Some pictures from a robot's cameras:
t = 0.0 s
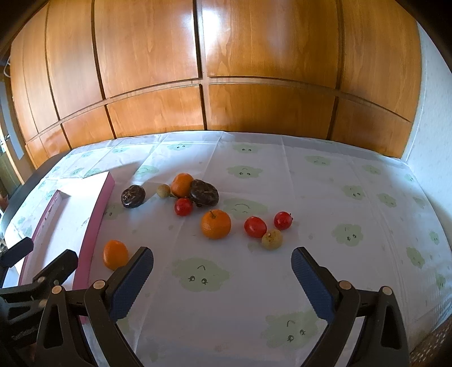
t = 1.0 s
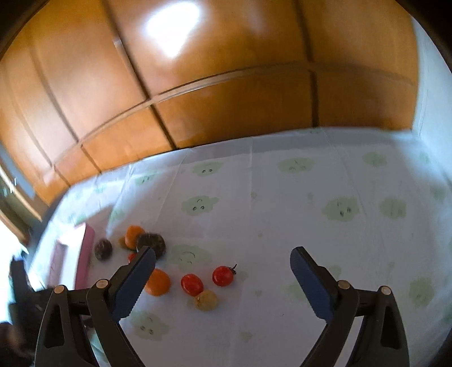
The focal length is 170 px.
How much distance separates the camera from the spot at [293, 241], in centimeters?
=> 21
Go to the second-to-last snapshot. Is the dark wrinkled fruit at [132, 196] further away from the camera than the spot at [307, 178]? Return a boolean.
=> False
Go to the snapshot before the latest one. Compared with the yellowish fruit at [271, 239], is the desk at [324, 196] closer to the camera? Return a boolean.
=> False
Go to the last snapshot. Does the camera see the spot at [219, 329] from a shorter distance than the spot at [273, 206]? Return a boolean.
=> True
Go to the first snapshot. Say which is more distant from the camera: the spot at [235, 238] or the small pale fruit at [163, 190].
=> small pale fruit at [163, 190]
